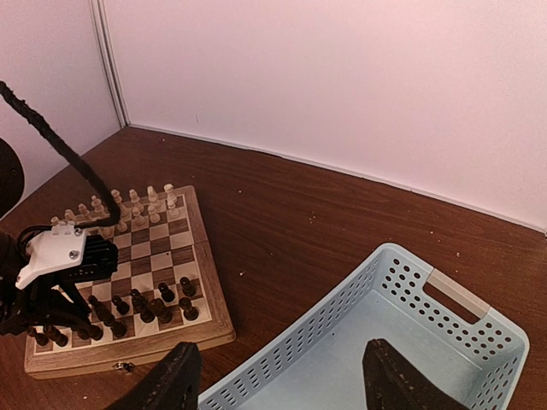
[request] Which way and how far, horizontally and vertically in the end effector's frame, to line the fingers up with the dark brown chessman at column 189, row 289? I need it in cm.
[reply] It's 10.7 centimetres left and 13.8 centimetres down.
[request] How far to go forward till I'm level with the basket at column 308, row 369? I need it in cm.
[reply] That'd be 12.1 centimetres.
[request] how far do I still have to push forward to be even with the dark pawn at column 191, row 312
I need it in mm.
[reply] Approximately 164 millimetres.
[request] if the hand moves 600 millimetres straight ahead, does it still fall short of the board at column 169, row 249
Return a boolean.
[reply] false
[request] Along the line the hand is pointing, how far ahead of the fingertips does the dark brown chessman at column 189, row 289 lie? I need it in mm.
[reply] Roughly 192 millimetres.
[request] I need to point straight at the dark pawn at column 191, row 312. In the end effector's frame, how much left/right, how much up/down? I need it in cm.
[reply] Shift 10.0 centimetres left and 14.7 centimetres down.
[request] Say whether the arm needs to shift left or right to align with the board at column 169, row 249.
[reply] Left for the board at column 169, row 249.
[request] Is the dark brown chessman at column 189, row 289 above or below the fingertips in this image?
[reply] In the image, the dark brown chessman at column 189, row 289 is above the fingertips.
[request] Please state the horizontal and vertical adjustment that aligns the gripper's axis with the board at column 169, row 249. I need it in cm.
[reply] In the gripper's own frame, pointing the fingers straight at the board at column 169, row 249 calls for a shift of 15.3 centimetres left and 12.7 centimetres down.
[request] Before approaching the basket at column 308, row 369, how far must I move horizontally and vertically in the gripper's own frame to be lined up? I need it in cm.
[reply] Move the gripper 3.2 centimetres right and 19.2 centimetres down.
